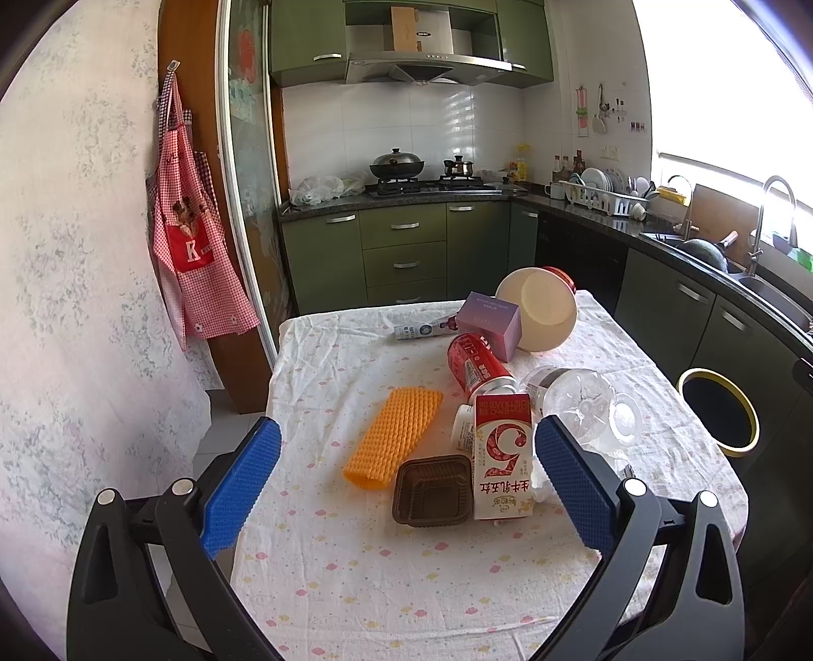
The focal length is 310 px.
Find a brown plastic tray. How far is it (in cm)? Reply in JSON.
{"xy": [433, 487], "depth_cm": 28.4}
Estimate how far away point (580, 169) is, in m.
1.47
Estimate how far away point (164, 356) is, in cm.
78.7
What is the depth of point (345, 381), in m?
0.43
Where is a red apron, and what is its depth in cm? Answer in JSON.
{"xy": [213, 306], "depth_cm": 93.3}
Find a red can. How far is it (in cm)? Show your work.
Pixel: (475, 368)
Endpoints: (456, 380), (497, 358)
Apparent size = √((497 − 456)² + (380 − 358)²) = 47 px
Actual size ≈ 5.5 cm
Distance from the camera = focal length × actual size ÷ apparent size = 310 × 5.5 ÷ 47 = 36.3 cm
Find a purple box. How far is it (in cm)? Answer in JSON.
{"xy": [492, 318], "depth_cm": 41.4}
